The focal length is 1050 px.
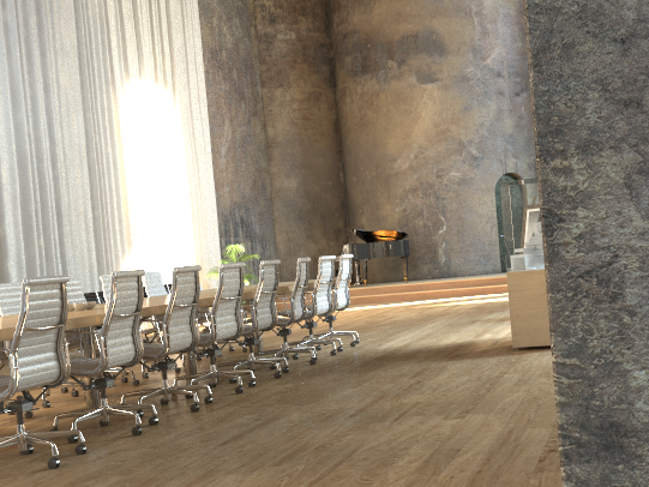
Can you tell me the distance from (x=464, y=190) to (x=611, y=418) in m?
21.6

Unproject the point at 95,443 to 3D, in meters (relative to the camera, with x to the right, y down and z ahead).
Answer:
(-1.38, 1.20, 6.29)

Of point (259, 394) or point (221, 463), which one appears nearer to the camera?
point (221, 463)

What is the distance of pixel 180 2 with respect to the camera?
20967 mm

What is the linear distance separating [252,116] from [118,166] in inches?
299

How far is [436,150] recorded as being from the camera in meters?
24.3

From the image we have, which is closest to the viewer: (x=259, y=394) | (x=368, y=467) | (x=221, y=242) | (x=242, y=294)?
(x=368, y=467)

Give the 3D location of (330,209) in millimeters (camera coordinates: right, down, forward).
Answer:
(149, -837, 26298)

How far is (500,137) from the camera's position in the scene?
2439 cm

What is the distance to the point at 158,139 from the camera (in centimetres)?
1938

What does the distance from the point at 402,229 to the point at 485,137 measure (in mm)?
2819

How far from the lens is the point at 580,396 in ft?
9.24

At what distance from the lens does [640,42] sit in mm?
2770

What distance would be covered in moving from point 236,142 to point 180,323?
53.9 feet

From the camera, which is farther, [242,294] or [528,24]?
[242,294]

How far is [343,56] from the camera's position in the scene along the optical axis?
84.8 feet

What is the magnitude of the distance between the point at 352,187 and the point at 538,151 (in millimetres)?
23136

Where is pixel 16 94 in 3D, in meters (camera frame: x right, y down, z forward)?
(-4.35, -2.10, 15.00)

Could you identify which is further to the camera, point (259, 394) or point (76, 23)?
point (76, 23)

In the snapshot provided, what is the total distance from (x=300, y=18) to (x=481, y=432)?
21.7m

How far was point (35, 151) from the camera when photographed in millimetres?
15398

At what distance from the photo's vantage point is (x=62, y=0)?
54.2 ft

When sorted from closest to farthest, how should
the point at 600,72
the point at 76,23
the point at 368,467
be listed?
the point at 600,72 < the point at 368,467 < the point at 76,23
